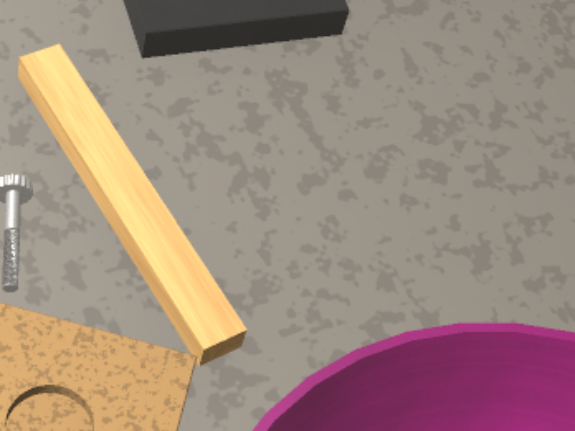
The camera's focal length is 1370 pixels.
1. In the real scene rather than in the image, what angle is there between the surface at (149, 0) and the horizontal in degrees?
0 degrees
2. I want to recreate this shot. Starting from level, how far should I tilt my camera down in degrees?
54 degrees
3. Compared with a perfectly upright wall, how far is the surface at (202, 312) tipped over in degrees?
90 degrees
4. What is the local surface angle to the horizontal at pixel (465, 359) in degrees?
64 degrees
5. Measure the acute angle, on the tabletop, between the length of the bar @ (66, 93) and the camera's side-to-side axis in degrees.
57 degrees
